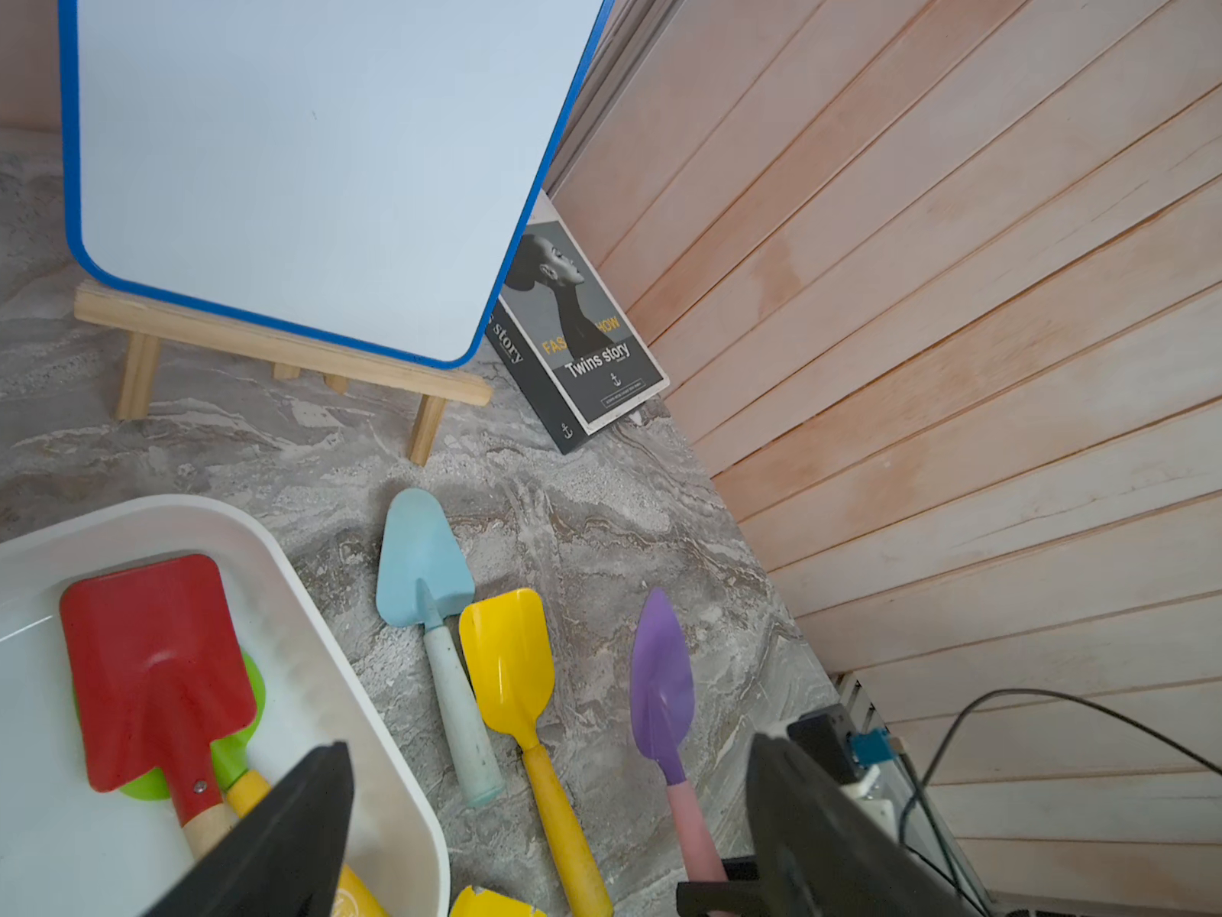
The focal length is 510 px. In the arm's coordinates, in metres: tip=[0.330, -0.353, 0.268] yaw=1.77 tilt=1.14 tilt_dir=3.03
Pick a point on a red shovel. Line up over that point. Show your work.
Red shovel: pixel (163, 689)
Going straight down, the gripper lands at: (286, 806)
Offset right in the picture ≈ -0.072 m
Offset up in the picture ≈ 0.045 m
Picture right, in the arm's axes = (cos(yaw), sin(yaw)) = (cos(1.77), sin(1.77)) = (-0.198, 0.980)
Picture up, in the arm's axes = (-sin(yaw), cos(yaw)) = (-0.980, -0.198)
Move = offset right × picture right + offset up × picture up = -0.072 × (-0.198, 0.980) + 0.045 × (-0.980, -0.198) = (-0.030, -0.079) m
Goal = tip + move = (0.330, -0.353) + (-0.030, -0.079) = (0.300, -0.432) m
Distance to move = √((-0.030)² + (-0.079)²) = 0.085 m
Already lined up (within 0.02 m)? 0.085 ≥ 0.02, so no
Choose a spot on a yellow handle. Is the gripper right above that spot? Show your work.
Yellow handle: pixel (575, 864)
Going straight down, the gripper lands at: (286, 806)
Offset right in the picture ≈ 0.175 m
Offset up in the picture ≈ -0.027 m
Picture right, in the arm's axes = (cos(yaw), sin(yaw)) = (cos(1.77), sin(1.77)) = (-0.198, 0.980)
Picture up, in the arm's axes = (-sin(yaw), cos(yaw)) = (-0.980, -0.198)
Move = offset right × picture right + offset up × picture up = 0.175 × (-0.198, 0.980) + (-0.027) × (-0.980, -0.198) = (-0.008, 0.177) m
Goal = tip + move = (0.330, -0.353) + (-0.008, 0.177) = (0.322, -0.176) m
Distance to move = √((-0.008)² + 0.177²) = 0.177 m
Lined up (within 0.02 m)? 0.177 ≥ 0.02, so no
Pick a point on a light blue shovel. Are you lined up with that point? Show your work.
Light blue shovel: pixel (422, 590)
Going straight down, the gripper lands at: (286, 806)
Offset right in the picture ≈ 0.056 m
Offset up in the picture ≈ 0.122 m
Picture right, in the arm's axes = (cos(yaw), sin(yaw)) = (cos(1.77), sin(1.77)) = (-0.198, 0.980)
Picture up, in the arm's axes = (-sin(yaw), cos(yaw)) = (-0.980, -0.198)
Move = offset right × picture right + offset up × picture up = 0.056 × (-0.198, 0.980) + 0.122 × (-0.980, -0.198) = (-0.131, 0.031) m
Goal = tip + move = (0.330, -0.353) + (-0.131, 0.031) = (0.199, -0.322) m
Distance to move = √((-0.131)² + 0.031²) = 0.135 m
Lined up (within 0.02 m)? 0.135 ≥ 0.02, so no
